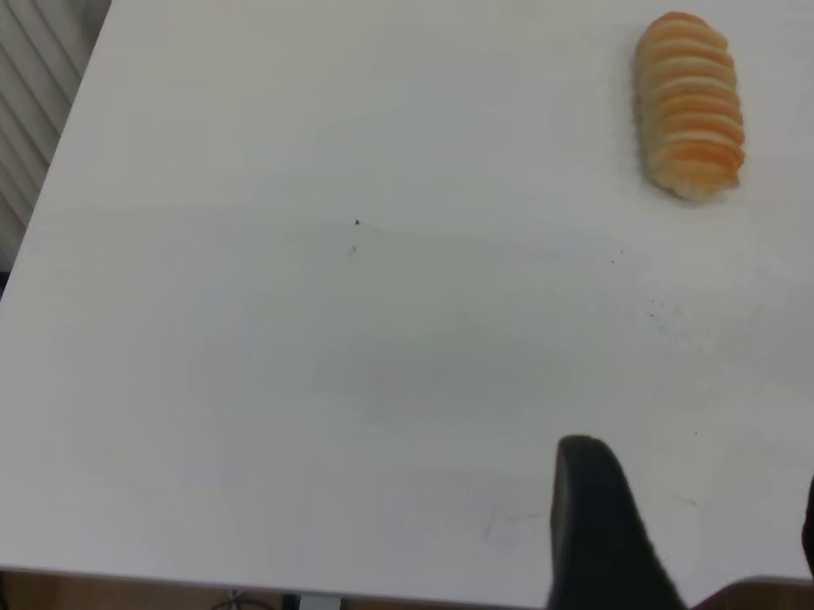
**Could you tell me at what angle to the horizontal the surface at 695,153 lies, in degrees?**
17

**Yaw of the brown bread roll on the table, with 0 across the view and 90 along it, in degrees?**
85

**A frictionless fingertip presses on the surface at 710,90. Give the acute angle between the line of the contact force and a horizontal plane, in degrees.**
78

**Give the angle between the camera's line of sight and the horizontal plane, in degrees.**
62

